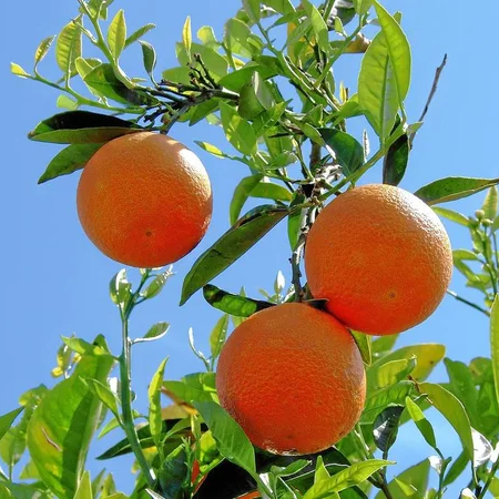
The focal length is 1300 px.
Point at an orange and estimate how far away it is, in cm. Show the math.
Pixel: (292, 379)
Edge pixels: (250, 317), (336, 441)
Apparent span = √((336 - 250)² + (441 - 317)²) = 151 px
Physical span ≈ 7.6 cm
Depth = focal length · physical span / apparent span = 1300 · 7.6 / 151 = 65.4 cm
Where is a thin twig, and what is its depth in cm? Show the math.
Pixel: (430, 94)
Edge pixels: (410, 143), (446, 54)
Apparent span = √((446 - 410)² + (143 - 54)²) = 96 px
Physical span ≈ 5.5 cm
Depth = focal length · physical span / apparent span = 1300 · 5.5 / 96 = 74.5 cm
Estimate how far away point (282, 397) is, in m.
0.647
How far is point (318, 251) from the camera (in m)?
0.668
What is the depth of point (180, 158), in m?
0.725
